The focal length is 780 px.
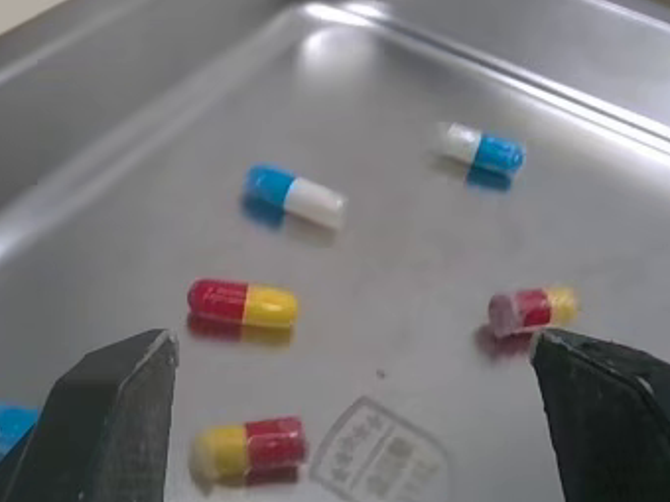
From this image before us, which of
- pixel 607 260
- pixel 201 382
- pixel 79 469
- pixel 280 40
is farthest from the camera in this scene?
pixel 280 40

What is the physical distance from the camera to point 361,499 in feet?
0.406

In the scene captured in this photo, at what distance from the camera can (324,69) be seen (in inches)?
8.30

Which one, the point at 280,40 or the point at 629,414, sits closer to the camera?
the point at 629,414

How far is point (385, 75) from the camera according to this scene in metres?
0.214

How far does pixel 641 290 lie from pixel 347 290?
6.5 centimetres

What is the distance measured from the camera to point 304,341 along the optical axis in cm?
14.5

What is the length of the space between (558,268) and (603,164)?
4.5cm

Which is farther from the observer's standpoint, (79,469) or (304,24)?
(304,24)

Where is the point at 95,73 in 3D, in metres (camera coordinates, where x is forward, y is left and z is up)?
(0.166, 0.052, 0.038)

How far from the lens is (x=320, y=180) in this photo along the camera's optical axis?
7.03 inches

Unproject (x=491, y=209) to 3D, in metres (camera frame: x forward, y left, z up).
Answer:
(0.182, -0.036, 0.009)

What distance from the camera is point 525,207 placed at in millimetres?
184

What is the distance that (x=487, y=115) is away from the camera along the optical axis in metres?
0.209

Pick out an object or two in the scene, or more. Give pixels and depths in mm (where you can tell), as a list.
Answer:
- blue-white neighbour [0, 432]
- red-yellow capsules [247, 449]: 120 mm

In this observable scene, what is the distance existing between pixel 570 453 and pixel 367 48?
0.495ft

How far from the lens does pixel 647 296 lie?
0.169m

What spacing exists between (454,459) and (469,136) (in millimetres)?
85
